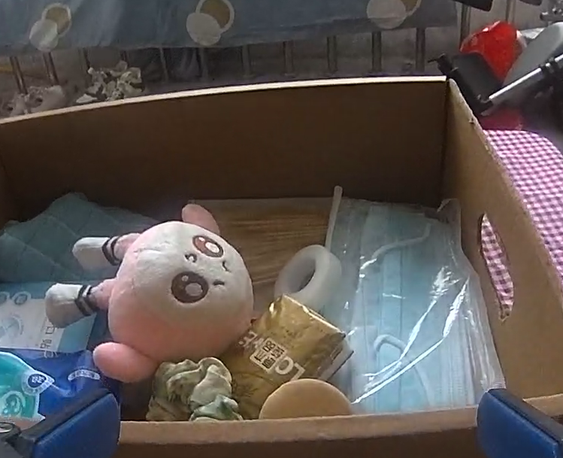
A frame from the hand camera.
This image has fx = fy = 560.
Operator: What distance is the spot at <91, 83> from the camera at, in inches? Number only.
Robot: 68.8
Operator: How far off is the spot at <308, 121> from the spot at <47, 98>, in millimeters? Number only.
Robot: 1621
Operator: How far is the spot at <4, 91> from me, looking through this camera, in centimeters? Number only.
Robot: 188.7
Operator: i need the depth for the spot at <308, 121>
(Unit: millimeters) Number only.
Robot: 400
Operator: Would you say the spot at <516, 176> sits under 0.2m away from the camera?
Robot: Nope
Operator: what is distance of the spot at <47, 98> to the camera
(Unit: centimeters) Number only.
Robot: 175.5
